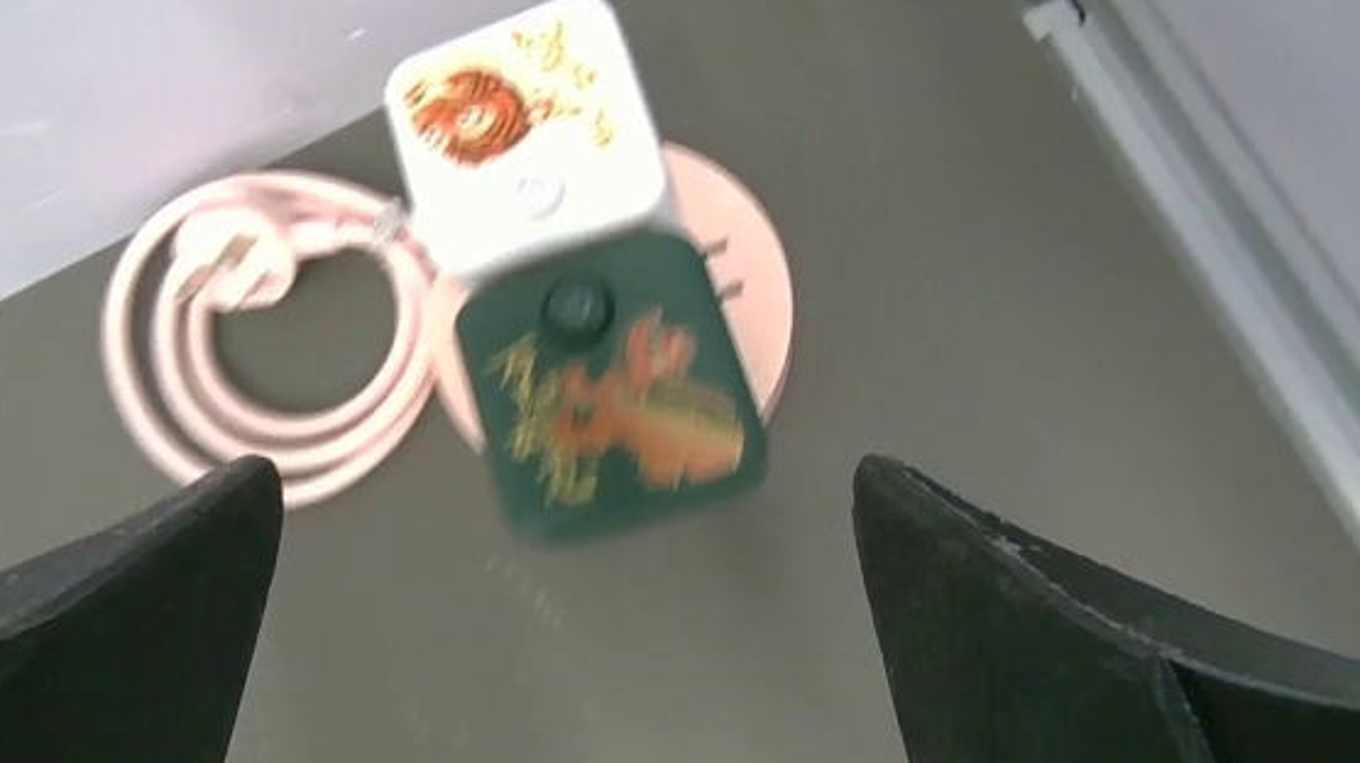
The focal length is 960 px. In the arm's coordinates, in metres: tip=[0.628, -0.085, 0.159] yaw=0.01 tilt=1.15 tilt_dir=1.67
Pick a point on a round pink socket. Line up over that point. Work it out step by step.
Round pink socket: at (722, 216)
Going straight down, the gripper lands at: (612, 508)
Offset right in the picture ≈ 0.022 m
Offset up in the picture ≈ 0.084 m
Picture right, in the arm's axes = (cos(yaw), sin(yaw)) = (cos(0.01), sin(0.01)) = (1.000, 0.010)
Picture up, in the arm's axes = (-sin(yaw), cos(yaw)) = (-0.010, 1.000)
Move = offset right * picture right + offset up * picture up = 0.022 * (1.000, 0.010) + 0.084 * (-0.010, 1.000) = (0.021, 0.084) m
New position = tip + move = (0.628, -0.085) + (0.021, 0.084) = (0.649, -0.001) m
Length of the move = sqrt(0.021^2 + 0.084^2) = 0.087 m
Lined up already (within 0.02 m)? 0.087 >= 0.02, so no
